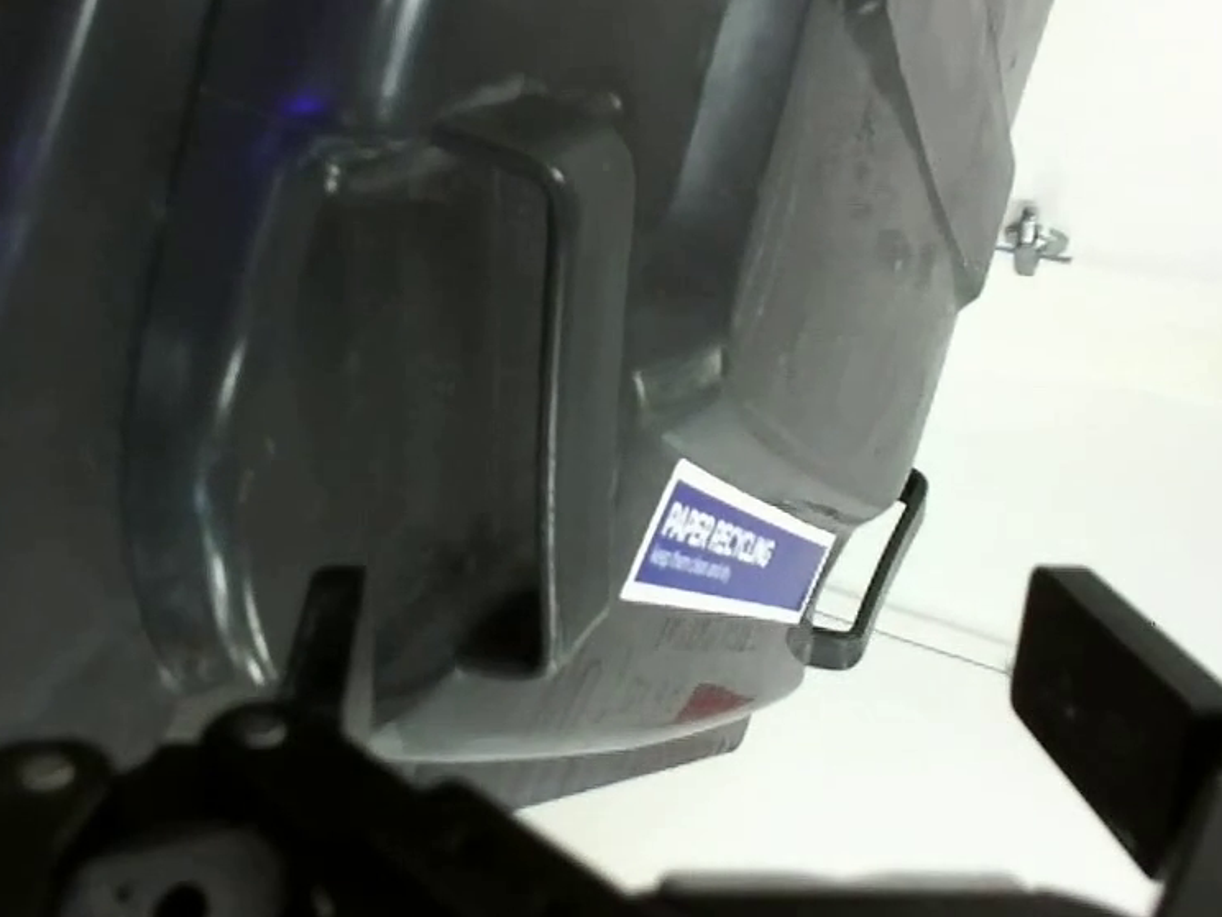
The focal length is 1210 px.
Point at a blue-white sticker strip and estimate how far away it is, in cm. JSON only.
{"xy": [728, 548], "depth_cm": 32.5}
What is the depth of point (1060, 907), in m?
0.094
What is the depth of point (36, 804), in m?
0.102
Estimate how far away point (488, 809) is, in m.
0.096
